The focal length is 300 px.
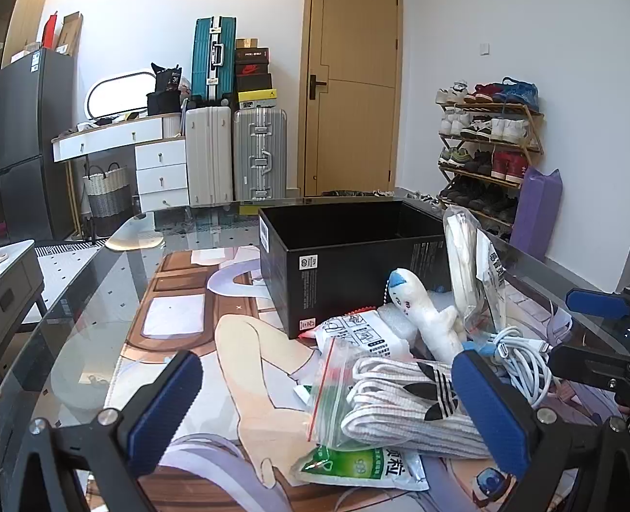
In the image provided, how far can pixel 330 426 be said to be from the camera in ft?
0.399

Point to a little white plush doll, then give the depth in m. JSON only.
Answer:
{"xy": [427, 317], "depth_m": 0.192}

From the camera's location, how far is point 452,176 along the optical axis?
6.395ft

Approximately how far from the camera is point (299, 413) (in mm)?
160

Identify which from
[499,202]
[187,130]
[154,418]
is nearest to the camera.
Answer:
[154,418]

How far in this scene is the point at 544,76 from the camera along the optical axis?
3.463 feet

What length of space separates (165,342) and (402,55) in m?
2.953

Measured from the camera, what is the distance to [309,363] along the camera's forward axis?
0.658 ft

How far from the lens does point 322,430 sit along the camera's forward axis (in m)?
0.119

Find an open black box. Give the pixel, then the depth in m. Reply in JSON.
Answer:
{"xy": [349, 254], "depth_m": 0.212}

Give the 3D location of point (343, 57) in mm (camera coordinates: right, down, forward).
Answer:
(223, -1690, 2123)

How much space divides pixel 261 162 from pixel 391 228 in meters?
1.644

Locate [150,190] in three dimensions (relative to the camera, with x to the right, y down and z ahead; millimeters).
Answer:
(-1074, -431, 1701)

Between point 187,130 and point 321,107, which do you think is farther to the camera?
point 321,107

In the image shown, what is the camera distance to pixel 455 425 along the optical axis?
0.383 ft

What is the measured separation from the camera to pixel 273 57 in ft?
6.472

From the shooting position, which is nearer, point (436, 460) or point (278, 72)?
point (436, 460)

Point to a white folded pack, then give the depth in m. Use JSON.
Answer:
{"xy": [364, 334], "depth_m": 0.194}

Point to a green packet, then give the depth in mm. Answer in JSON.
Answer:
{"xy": [364, 465], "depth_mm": 116}

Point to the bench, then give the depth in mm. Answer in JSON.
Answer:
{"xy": [88, 292], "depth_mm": 270}

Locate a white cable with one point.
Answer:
[522,360]

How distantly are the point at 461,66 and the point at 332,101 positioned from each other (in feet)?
3.606

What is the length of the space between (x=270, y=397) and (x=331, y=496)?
7.6 centimetres
